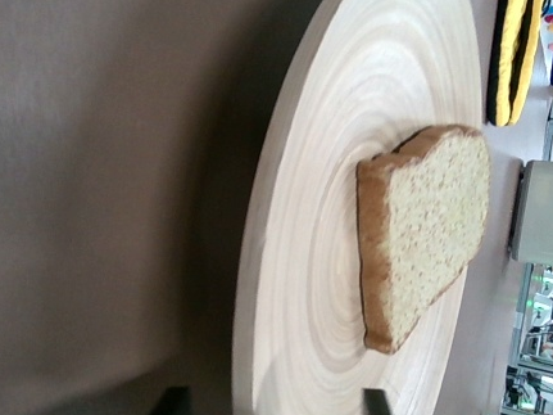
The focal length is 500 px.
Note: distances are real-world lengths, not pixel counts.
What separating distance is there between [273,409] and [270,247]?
0.248 ft

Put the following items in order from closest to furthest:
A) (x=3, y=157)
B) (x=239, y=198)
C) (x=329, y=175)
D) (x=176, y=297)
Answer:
(x=3, y=157), (x=176, y=297), (x=239, y=198), (x=329, y=175)

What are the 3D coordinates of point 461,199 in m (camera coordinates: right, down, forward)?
(0.124, -0.005, 0.327)

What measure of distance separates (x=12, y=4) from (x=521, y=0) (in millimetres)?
712

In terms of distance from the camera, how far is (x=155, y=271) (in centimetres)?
16.0

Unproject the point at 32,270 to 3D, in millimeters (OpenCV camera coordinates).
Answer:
(-60, 16, 124)

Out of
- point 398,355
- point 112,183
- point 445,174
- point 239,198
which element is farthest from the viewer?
point 398,355

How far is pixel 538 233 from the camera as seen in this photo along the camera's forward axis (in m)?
1.139

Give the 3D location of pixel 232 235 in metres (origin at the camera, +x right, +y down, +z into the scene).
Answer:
(-0.017, 0.011, 0.194)

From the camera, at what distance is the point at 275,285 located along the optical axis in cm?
17.1

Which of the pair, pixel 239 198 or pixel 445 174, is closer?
pixel 239 198

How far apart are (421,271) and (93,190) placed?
219 mm

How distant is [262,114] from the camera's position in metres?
0.203

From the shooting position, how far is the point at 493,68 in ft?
2.048

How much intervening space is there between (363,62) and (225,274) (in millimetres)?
110

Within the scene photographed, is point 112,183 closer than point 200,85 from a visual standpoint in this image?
Yes

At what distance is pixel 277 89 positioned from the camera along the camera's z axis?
211mm

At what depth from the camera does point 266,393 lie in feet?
0.538

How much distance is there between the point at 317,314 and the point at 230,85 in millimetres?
113

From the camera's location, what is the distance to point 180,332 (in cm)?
17.3

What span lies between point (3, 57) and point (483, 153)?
299 mm

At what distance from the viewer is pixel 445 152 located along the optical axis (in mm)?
299
